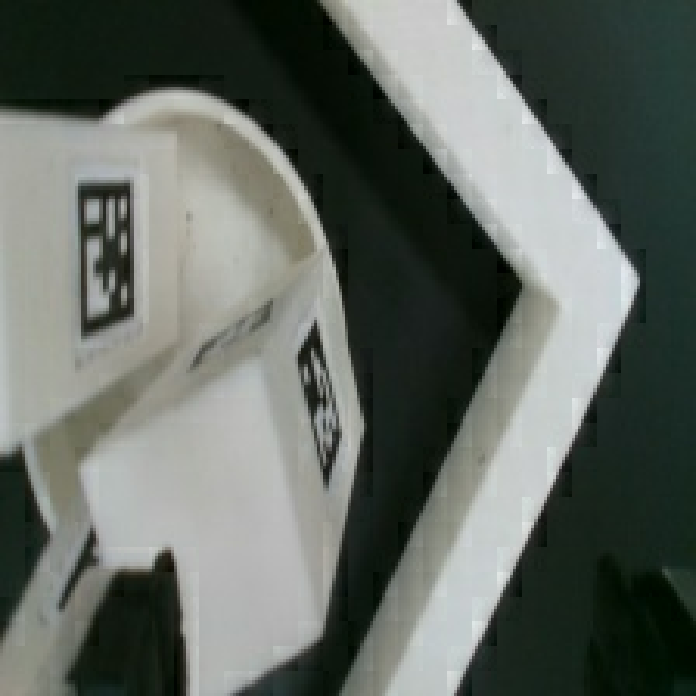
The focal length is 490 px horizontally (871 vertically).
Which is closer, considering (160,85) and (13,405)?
(13,405)

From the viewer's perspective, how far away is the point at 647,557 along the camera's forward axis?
208 millimetres

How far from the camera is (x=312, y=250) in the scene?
157mm

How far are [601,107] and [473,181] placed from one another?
68mm

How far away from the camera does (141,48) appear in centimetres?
16.9

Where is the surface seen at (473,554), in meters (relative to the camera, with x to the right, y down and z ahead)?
(0.041, 0.041, 0.167)

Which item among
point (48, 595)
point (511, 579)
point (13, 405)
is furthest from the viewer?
point (511, 579)

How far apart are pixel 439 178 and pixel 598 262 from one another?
0.056 metres

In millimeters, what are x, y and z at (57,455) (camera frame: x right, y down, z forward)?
(-93, 20, 155)

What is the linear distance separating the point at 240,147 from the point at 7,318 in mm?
86

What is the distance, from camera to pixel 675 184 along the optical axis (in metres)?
0.191

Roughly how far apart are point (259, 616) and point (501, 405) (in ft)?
0.343

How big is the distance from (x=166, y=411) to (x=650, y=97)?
0.185 m

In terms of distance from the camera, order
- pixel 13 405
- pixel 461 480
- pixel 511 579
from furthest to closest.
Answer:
1. pixel 511 579
2. pixel 461 480
3. pixel 13 405

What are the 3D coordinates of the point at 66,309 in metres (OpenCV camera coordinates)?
(-0.060, -0.004, 0.103)

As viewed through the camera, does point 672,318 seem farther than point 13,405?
Yes

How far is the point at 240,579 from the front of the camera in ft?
0.310

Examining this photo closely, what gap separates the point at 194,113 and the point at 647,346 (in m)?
0.177

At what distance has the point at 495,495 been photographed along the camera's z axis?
0.541 feet

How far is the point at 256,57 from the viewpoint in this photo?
172mm

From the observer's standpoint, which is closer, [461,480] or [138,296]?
[138,296]

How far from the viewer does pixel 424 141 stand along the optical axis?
0.572 feet

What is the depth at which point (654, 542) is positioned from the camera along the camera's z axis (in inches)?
8.18
